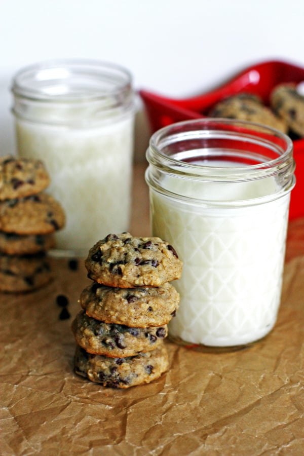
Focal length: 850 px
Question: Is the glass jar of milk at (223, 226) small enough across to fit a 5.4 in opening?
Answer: yes

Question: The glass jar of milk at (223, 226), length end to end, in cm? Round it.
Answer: 11 cm

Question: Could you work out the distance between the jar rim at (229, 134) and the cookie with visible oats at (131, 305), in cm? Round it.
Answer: 12 cm

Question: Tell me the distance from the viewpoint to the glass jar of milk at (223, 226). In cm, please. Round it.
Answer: 39 cm

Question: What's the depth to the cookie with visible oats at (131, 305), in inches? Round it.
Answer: 14 in

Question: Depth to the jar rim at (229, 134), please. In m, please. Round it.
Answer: 0.43 m

